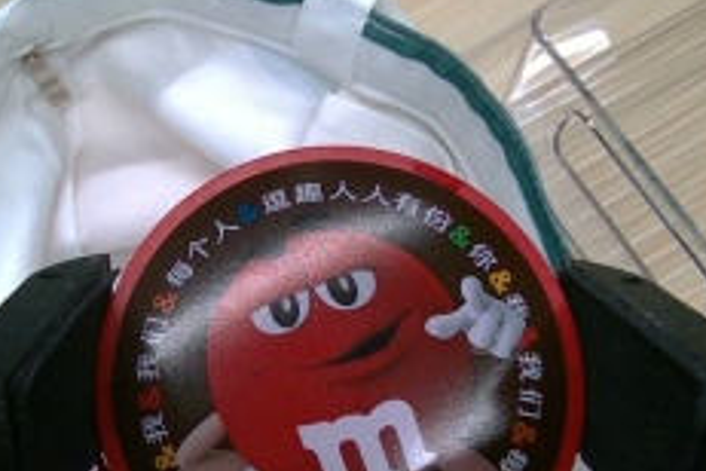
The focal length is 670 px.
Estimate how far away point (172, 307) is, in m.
0.083
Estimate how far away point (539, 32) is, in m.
0.319
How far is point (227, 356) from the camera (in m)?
0.081
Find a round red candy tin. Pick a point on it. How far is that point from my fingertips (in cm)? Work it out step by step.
Where the fingertips would meet: at (349, 315), depth ≈ 11.2 cm
Round red candy tin: at (340, 371), depth ≈ 7.9 cm
Ahead = object depth - fingertip depth = 7.9 - 11.2 = -3.3 cm
Right of the fingertips ≈ -0.4 cm
Down from the fingertips ≈ 0.6 cm
Total distance = √(ahead² + right² + down²) = √((-3.3)² + (-0.4)² + 0.6²) = 3.4 cm
